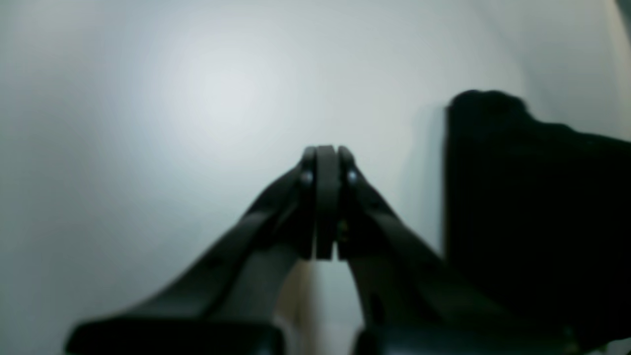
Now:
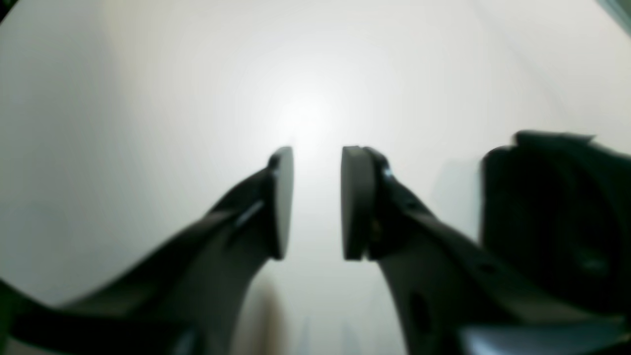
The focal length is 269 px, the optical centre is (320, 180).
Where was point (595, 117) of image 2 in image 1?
[540, 34]
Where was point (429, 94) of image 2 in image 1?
[333, 25]
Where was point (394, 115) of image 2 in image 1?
[281, 66]
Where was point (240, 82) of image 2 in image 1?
out of view
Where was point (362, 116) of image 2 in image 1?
[225, 77]
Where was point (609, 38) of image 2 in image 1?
out of view
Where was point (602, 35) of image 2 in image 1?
out of view
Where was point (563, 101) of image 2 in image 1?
[506, 16]
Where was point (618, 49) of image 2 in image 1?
out of view
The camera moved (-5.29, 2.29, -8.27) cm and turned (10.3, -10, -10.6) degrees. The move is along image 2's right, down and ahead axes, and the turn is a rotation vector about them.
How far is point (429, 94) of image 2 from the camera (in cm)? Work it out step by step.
In image 1: (333, 25)
Lens distortion: small
Corrected for the turn = (333, 25) rotated by (-10.3, 10, 10.6) degrees = (401, 89)
Shift in x = 401 - 429 = -28 px
Pixels from centre = 401 - 320 = 81 px
Depth = (focal length * move right - pixels from centre * move ahead) / shift = (269 * (-5.29) - 81 * (-8.27)) / (-28) = (-1423.01 - (-669.87)) / (-28) = -753.14 / (-28) = 26.9 cm
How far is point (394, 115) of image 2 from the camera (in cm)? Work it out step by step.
In image 1: (281, 66)
Lens distortion: small
Corrected for the turn = (281, 66) rotated by (-10.3, 10, 10.6) degrees = (345, 119)
Shift in x = 345 - 394 = -49 px
Pixels from centre = 345 - 320 = 25 px
Depth = (focal length * move right - pixels from centre * move ahead) / shift = (269 * (-5.29) - 25 * (-8.27)) / (-49) = (-1423.01 - (-206.75)) / (-49) = -1216.26 / (-49) = 24.8 cm
